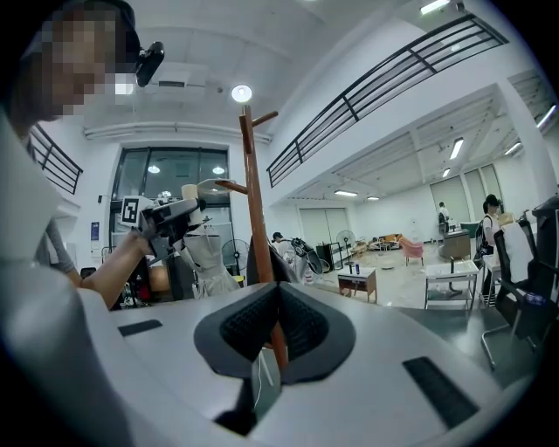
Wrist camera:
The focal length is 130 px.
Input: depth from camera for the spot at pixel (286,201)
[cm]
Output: 427.7cm
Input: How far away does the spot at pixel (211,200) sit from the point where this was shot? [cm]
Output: 353.7cm
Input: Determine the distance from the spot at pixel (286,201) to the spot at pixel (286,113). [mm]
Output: 2724mm
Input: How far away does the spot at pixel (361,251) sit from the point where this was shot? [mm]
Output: 5628mm
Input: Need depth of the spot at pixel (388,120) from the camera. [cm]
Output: 120.2cm
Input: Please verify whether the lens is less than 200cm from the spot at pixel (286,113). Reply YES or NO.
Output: NO
